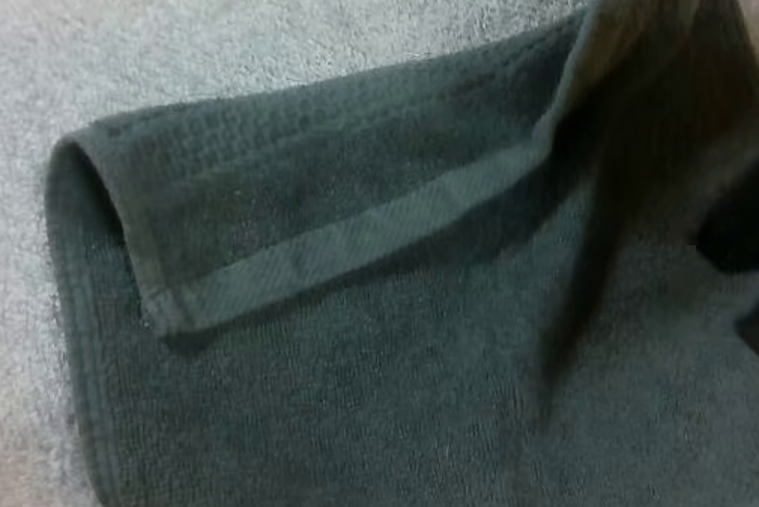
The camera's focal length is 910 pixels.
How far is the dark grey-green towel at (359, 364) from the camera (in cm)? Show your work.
Physical span ≈ 19.9 cm
Edge pixels: (85, 452), (697, 256)
Span in the image = √((697 - 85)² + (452 - 256)²) = 643 px
Distance from the camera = focal length × physical span / span in the image = 910 × 19.9 / 643 = 28.2 cm
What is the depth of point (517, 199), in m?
0.29
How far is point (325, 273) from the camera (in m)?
0.28
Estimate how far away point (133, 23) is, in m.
0.27
